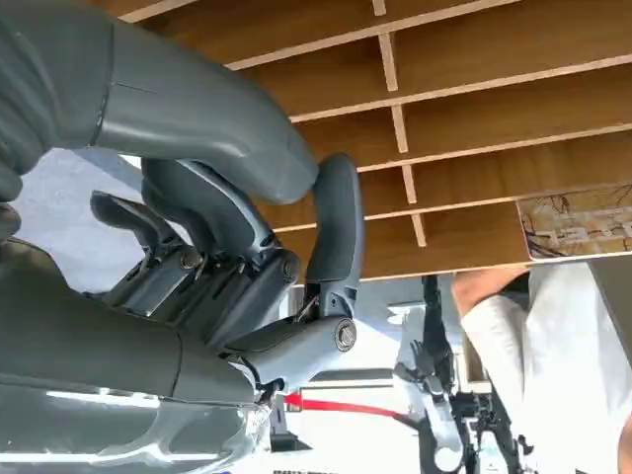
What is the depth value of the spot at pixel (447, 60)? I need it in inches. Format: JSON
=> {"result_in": 6.1}
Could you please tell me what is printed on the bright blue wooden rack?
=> The wooden rack is actually brown rather than bright blue, and no printing is visible on it.
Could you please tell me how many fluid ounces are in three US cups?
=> Three US cups equal 24 US fluid ounces.
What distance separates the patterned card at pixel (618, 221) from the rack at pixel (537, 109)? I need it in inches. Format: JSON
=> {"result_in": 2.0}
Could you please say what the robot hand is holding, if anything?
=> The robot hand doesn't appear to be holding anything.
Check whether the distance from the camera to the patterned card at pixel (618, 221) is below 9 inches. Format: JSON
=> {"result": true}
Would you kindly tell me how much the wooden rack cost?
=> Sorry, I can't tell from a photo.
